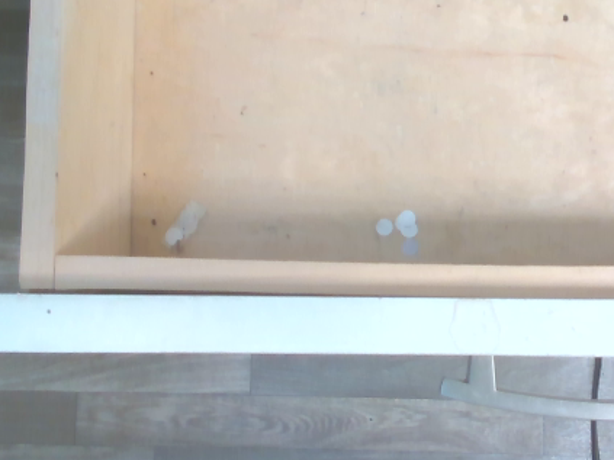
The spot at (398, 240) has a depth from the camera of 41.6cm.
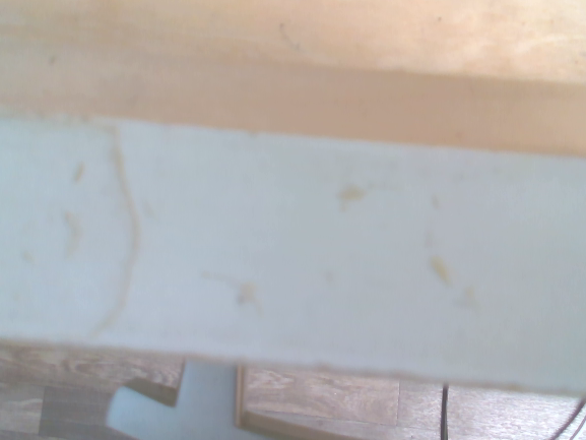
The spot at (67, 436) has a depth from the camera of 87.5cm.
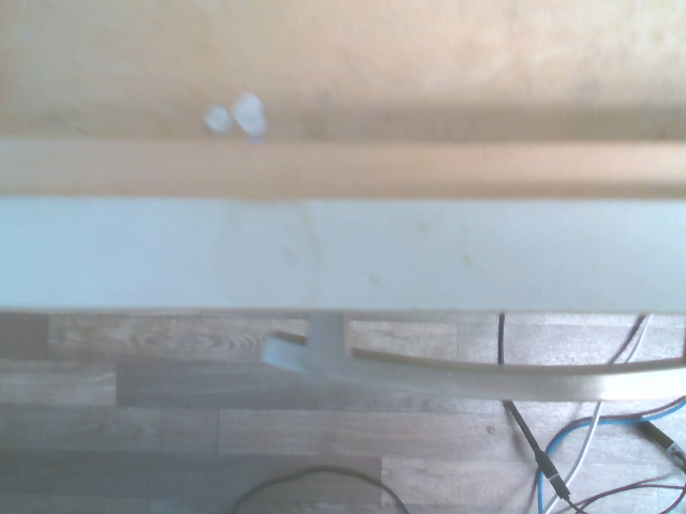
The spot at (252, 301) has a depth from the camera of 11.0cm.
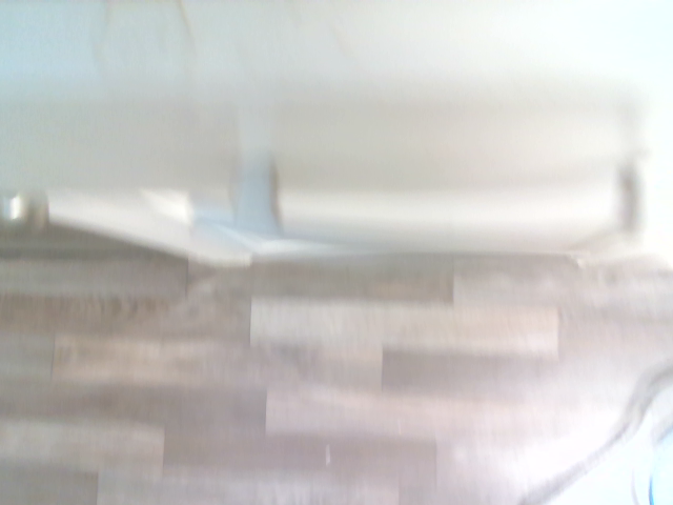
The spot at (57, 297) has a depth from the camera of 98.4cm.
